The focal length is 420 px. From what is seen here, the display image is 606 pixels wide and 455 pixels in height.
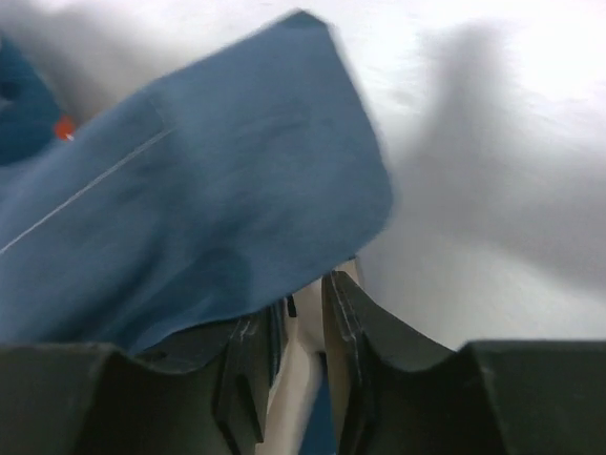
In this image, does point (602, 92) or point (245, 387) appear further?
point (602, 92)

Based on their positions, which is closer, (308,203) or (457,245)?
(308,203)

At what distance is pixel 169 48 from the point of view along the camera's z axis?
0.24 meters

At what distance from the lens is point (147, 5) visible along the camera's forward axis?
0.798 ft

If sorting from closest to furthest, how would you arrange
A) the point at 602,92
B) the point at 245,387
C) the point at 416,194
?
the point at 245,387 → the point at 602,92 → the point at 416,194

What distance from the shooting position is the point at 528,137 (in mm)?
141

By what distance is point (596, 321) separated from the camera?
146 mm

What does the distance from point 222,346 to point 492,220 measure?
0.12 meters

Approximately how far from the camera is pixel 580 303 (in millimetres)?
147

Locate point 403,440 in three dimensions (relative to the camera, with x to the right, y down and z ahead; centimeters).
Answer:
(1.3, 2.8, 5.5)

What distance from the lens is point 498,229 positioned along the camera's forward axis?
0.16 metres

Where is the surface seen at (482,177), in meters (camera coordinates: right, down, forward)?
(0.068, -0.019, 0.155)

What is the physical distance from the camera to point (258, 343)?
0.10 m

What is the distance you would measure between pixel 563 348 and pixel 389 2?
157 mm

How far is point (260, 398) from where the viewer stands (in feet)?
0.37

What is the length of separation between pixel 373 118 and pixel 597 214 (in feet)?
0.29

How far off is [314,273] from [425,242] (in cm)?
9.0
